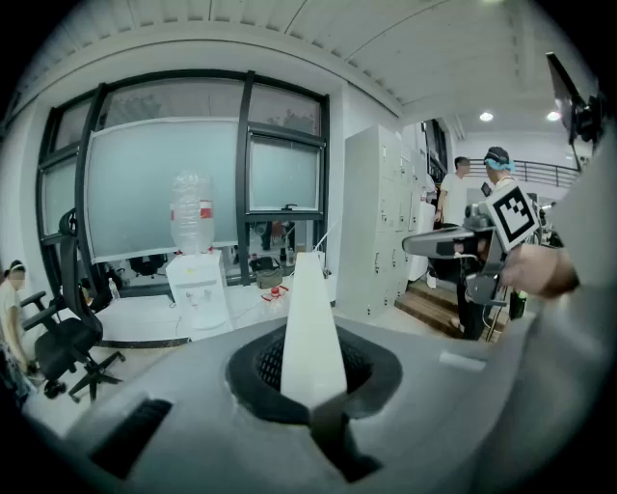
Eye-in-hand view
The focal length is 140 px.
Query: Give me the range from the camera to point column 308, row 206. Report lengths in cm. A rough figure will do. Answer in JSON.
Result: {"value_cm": 165}
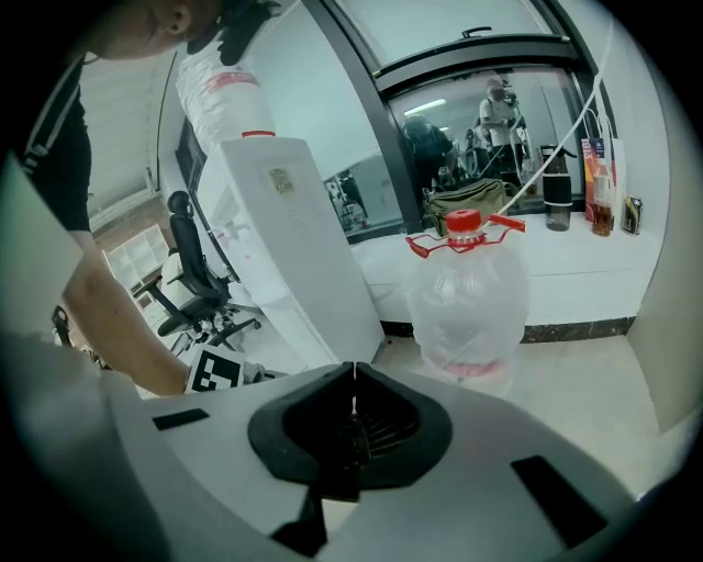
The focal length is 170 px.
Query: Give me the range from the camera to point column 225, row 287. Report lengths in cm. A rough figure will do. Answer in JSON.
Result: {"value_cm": 111}
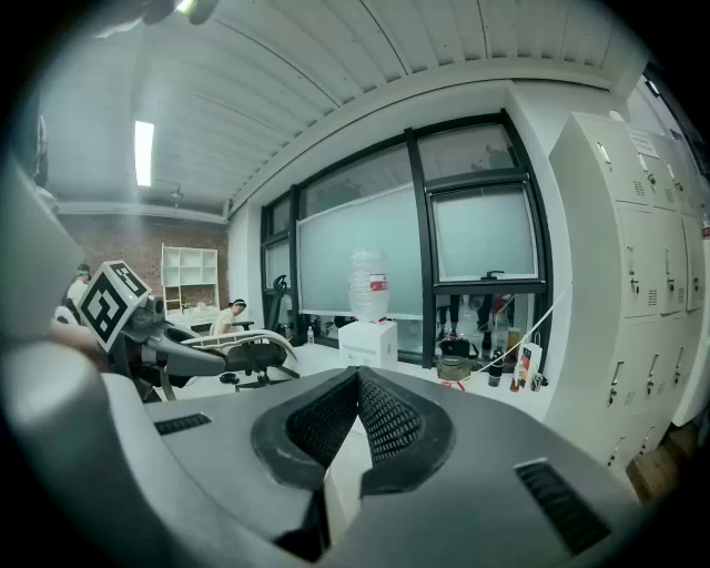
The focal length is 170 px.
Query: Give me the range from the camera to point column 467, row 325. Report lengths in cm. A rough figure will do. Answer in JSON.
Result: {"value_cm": 129}
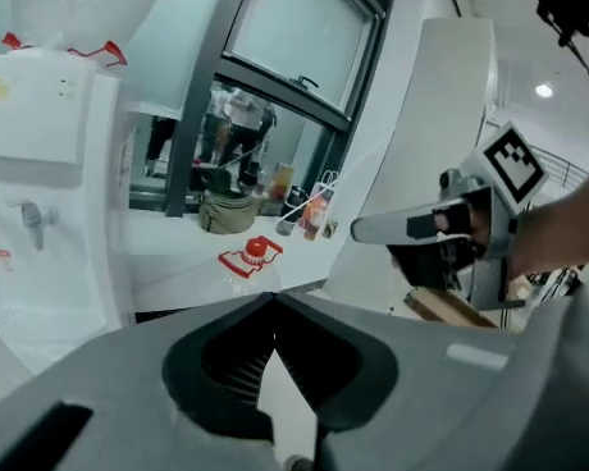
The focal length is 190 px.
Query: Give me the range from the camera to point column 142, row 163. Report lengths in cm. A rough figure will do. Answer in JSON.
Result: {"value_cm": 67}
